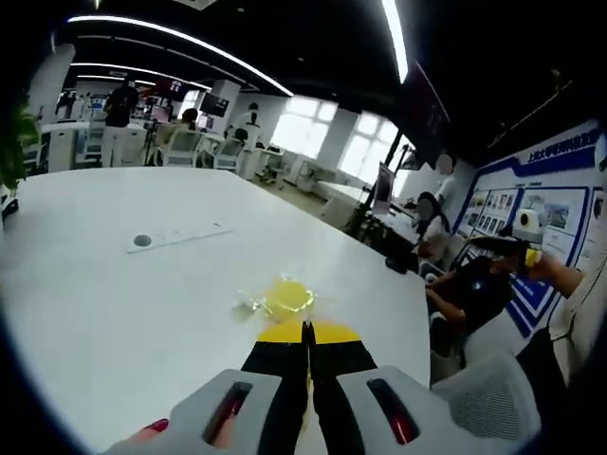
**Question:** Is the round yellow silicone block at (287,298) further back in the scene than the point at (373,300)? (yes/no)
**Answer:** No.

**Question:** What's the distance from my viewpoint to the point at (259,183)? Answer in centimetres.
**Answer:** Roughly 446.1 centimetres.

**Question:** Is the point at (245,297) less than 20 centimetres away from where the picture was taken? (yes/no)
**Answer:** No.

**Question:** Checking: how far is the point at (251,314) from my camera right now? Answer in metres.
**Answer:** Roughly 0.288 metres.

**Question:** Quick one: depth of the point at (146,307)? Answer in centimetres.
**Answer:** Roughly 19.8 centimetres.

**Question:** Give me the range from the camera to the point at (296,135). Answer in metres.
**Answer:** Roughly 5.259 metres.

